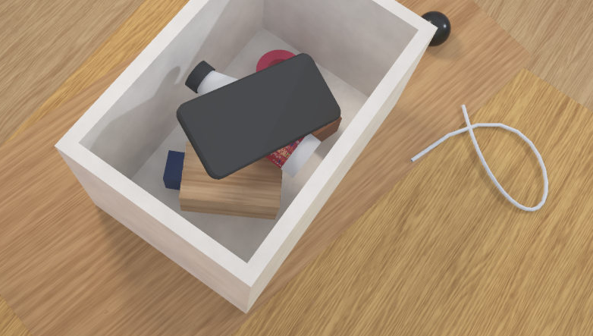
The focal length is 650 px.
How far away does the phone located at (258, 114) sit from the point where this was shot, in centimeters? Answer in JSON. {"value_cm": 58.7}
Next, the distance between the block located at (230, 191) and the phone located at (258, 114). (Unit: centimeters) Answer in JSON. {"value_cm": 8.6}
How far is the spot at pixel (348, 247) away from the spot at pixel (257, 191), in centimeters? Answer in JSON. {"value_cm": 13.8}
